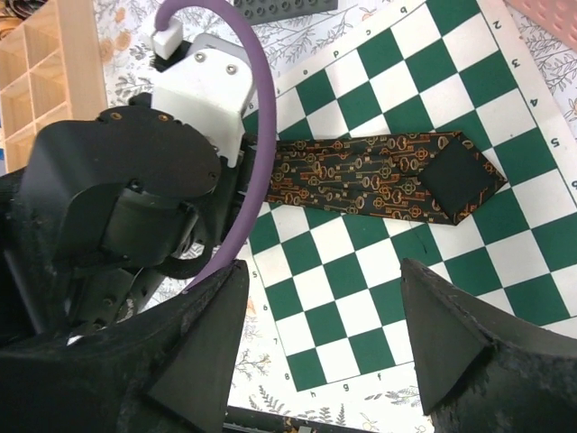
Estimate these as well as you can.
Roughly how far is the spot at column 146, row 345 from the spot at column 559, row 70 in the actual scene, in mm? 353 mm
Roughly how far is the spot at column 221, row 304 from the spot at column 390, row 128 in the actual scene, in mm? 292 mm
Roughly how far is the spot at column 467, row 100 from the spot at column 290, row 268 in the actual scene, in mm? 232 mm
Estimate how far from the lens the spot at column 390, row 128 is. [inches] 14.1 in
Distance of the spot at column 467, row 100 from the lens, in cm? 32.4 cm
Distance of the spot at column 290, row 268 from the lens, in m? 0.407 m
